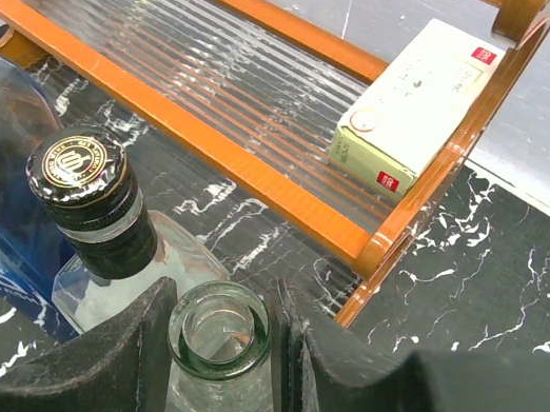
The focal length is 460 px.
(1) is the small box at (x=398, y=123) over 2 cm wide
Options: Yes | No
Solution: Yes
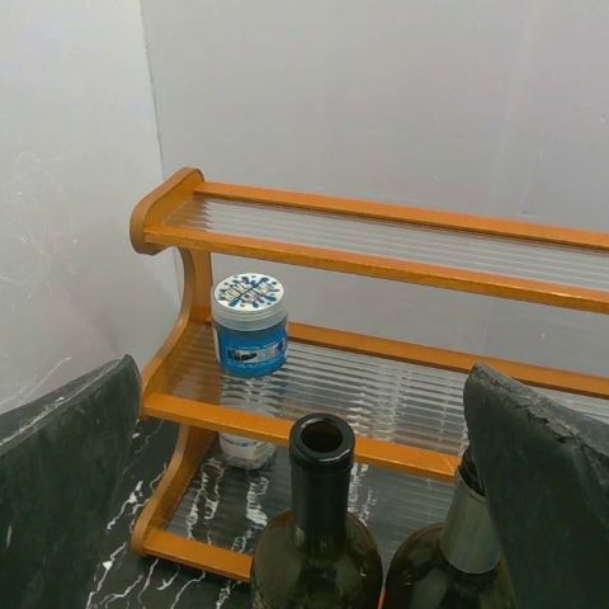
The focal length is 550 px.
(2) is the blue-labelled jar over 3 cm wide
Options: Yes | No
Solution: Yes
